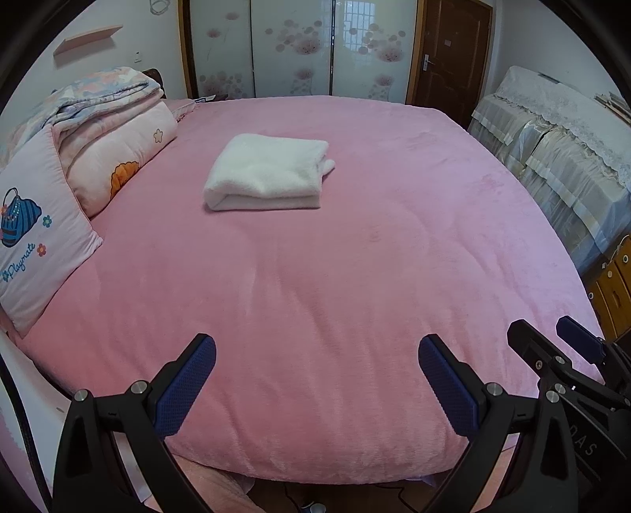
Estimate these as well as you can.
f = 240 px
depth reading for pixel (175, 145):
0.80 metres.
est. distance pixel (498, 150) to pixel (362, 370):
1.78 metres.
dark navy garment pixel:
No dark navy garment in this image.
the bed at pixel (355, 276) depth estimate:
0.37 metres.
